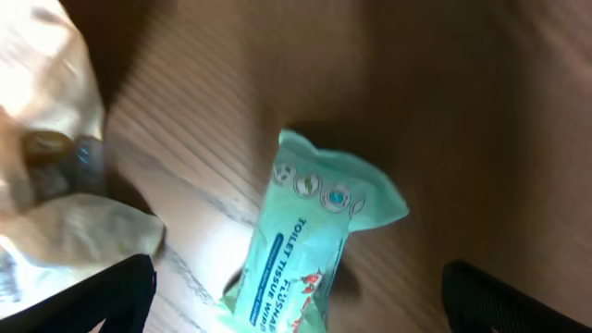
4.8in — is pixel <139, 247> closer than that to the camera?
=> no
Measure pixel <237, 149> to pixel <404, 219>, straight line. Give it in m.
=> 0.112m
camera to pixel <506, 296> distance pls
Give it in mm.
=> Looks like 66mm.
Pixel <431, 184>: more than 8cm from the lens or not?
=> yes
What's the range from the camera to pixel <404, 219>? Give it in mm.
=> Close to 186mm.
